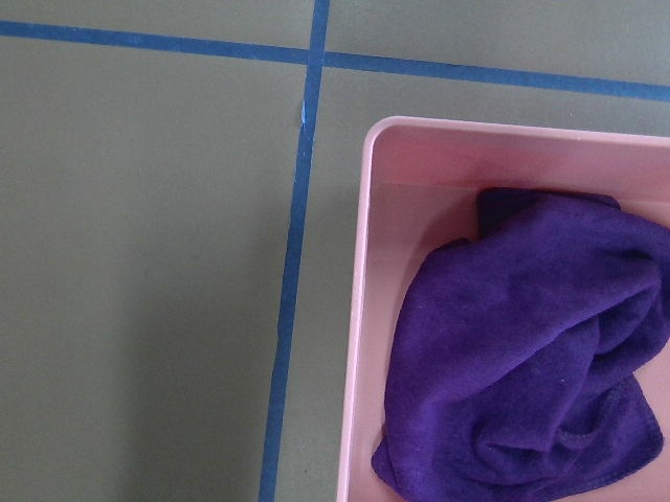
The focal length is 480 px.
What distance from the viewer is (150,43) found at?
12.83 inches

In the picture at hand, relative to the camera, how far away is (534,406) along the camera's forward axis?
0.936 feet

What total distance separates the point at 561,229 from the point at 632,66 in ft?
0.433

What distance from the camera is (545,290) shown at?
0.943 ft

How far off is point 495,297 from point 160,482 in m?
0.246

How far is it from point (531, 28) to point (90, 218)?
1.054 ft

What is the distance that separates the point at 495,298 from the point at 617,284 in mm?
70

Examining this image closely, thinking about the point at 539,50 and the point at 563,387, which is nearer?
the point at 563,387

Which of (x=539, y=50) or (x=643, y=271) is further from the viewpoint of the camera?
(x=539, y=50)

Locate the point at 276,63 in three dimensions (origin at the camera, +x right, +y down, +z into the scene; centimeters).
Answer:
(-4.0, -12.5, 32.5)

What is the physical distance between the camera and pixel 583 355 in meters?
0.280

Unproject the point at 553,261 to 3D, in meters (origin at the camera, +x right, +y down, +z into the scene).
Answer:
(0.133, 0.008, 0.296)

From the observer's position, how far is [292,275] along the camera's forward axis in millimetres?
321

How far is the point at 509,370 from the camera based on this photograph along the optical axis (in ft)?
0.890

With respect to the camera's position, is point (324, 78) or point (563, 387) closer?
point (563, 387)

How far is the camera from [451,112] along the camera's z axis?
323 millimetres

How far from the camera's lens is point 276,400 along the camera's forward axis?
12.53 inches

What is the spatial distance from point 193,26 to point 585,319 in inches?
12.26

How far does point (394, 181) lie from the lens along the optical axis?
31.5cm

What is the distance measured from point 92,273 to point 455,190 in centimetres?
24.6

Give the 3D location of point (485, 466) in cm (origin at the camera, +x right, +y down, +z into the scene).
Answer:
(9.2, 13.5, 29.9)
